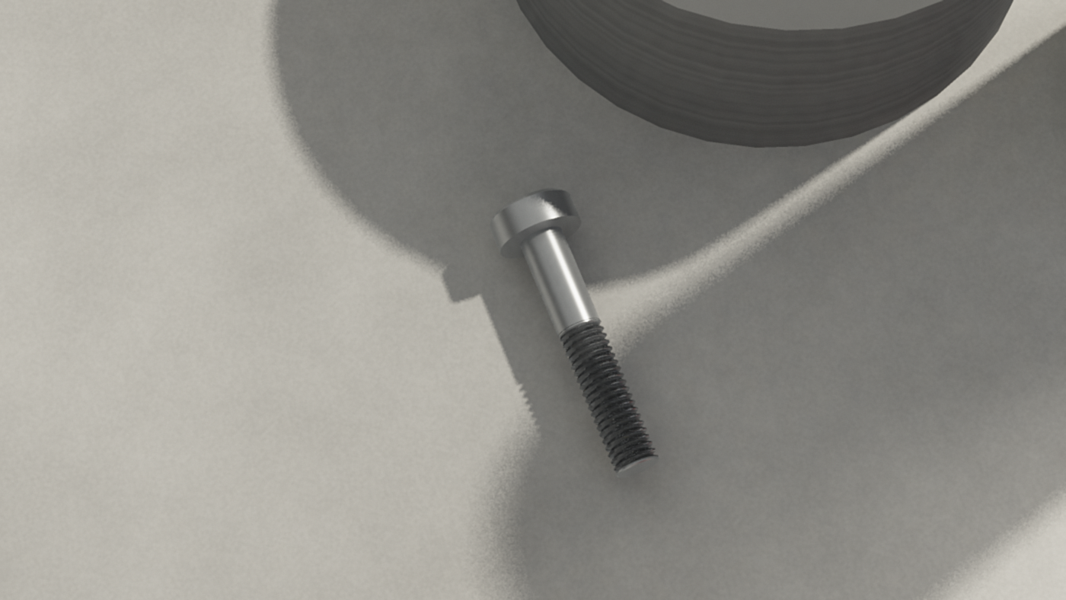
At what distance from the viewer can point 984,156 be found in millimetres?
376

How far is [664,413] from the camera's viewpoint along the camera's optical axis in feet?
1.183

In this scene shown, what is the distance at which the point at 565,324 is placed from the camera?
1.163 ft

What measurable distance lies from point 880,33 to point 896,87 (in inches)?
1.10

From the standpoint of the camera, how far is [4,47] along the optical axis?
0.383 m

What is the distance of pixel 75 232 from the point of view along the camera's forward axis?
371 mm

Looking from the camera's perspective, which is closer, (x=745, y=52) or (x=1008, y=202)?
(x=745, y=52)

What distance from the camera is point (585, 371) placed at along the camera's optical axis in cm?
35.2

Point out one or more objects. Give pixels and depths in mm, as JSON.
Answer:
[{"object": "bolt", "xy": [575, 319], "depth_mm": 354}]

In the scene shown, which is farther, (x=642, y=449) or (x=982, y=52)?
(x=982, y=52)

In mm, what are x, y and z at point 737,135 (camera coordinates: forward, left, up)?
(372, -36, 29)

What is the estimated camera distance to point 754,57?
34.2cm

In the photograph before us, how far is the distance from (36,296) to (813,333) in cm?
13.6

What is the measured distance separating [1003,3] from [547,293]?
9.4 cm

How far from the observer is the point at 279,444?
359 millimetres

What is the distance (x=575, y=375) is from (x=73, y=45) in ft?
0.369

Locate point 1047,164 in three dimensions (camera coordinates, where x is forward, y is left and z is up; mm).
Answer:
(375, -92, 24)

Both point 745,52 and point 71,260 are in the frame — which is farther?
point 71,260
